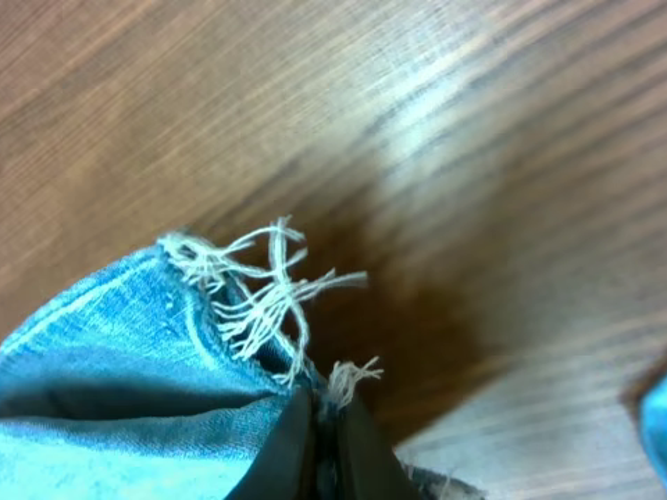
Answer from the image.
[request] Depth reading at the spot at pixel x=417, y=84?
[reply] The depth is 17.7 cm.
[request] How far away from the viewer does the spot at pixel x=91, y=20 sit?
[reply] The depth is 20.8 cm.
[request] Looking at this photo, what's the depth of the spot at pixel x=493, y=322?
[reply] 19.4 cm from the camera.
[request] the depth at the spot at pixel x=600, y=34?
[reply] 15.6 cm or so.
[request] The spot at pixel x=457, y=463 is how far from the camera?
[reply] It's about 21.6 cm away.
